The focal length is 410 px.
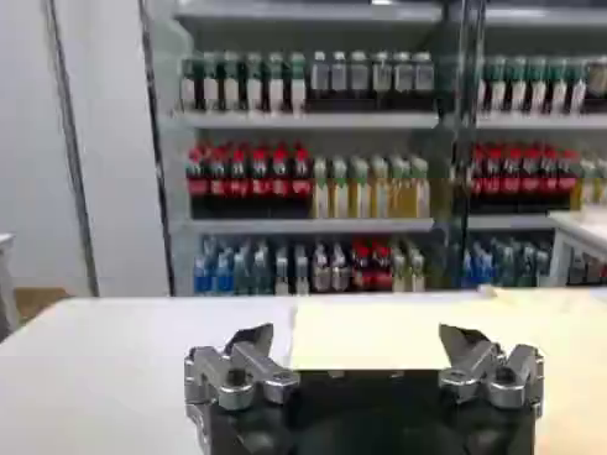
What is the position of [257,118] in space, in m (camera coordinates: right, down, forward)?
(-0.148, -0.360, 1.364)

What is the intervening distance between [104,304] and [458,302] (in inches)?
23.17

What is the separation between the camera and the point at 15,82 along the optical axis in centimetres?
195.0

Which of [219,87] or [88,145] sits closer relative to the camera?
[219,87]

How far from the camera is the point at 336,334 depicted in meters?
0.583

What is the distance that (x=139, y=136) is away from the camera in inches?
78.81

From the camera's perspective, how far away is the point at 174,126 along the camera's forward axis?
4.541 feet

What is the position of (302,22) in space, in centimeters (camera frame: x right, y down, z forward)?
(-0.2, -71.6, 143.7)

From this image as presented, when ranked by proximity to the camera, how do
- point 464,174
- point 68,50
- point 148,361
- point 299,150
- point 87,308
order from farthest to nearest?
point 68,50, point 299,150, point 464,174, point 87,308, point 148,361

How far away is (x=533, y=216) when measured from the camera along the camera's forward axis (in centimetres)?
139.9

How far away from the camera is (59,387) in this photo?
48.7 cm

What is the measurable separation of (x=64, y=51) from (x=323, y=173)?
1.376 metres

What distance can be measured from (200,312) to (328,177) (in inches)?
34.93

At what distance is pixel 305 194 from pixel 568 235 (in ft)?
2.807

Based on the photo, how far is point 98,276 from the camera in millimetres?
2178

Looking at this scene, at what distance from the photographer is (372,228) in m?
1.427

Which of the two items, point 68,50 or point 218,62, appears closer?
point 218,62

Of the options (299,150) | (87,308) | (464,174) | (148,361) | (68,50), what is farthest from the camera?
(68,50)

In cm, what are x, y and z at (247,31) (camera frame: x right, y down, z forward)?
(-20.5, -73.4, 155.4)

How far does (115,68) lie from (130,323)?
1676 millimetres

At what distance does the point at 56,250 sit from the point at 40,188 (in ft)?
1.033

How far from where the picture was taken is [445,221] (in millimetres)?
1376
